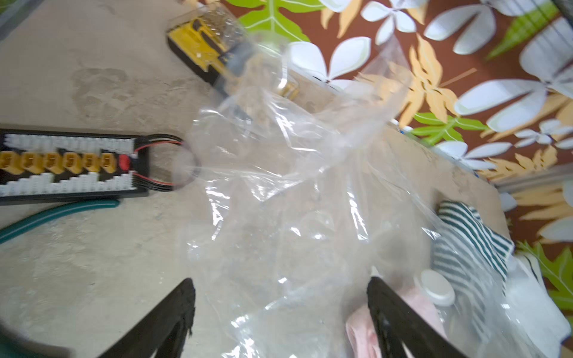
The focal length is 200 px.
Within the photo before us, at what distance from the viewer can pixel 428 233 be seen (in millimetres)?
436

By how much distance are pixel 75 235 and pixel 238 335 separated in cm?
20.1

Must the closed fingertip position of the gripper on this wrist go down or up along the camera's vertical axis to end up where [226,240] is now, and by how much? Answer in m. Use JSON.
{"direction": "down", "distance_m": 0.028}

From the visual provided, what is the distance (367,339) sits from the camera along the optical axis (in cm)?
28.0

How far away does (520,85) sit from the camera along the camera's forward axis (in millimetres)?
400

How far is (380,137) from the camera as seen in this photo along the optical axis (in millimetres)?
467

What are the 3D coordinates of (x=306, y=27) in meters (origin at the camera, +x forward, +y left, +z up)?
(0.376, -0.041, 0.260)

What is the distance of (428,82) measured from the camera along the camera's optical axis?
426mm

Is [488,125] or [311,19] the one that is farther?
[488,125]

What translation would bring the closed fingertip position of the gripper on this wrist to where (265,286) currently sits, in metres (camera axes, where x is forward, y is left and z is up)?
(0.169, 0.026, -0.087)

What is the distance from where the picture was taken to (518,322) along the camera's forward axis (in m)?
0.412

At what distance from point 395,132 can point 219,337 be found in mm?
523

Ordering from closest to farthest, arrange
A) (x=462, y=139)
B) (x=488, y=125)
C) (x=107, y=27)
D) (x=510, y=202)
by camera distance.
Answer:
(x=107, y=27) → (x=488, y=125) → (x=462, y=139) → (x=510, y=202)

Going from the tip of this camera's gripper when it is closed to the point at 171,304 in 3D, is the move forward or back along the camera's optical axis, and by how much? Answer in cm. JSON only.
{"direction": "back", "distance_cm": 1.9}

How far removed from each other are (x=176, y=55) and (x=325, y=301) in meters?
0.412

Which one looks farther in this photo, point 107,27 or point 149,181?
point 107,27

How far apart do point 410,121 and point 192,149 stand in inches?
20.98

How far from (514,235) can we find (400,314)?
91.7cm

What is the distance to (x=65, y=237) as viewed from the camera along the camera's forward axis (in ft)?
0.651

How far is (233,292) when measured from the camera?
9.70 inches

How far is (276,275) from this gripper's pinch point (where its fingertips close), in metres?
0.196

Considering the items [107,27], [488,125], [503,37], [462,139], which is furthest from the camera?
[462,139]

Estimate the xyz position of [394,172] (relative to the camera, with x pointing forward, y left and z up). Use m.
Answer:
(0.451, -0.247, 0.008)

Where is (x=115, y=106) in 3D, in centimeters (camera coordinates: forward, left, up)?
(25.1, 21.3, 8.2)

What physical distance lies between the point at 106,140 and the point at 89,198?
0.062 meters

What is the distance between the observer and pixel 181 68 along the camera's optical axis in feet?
1.000

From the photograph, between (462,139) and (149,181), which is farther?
(462,139)
